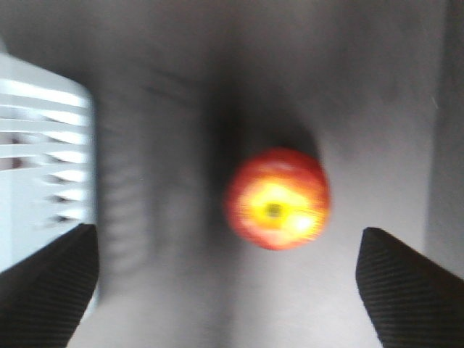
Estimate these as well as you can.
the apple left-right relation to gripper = Right.
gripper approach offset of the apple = 10.1 cm.
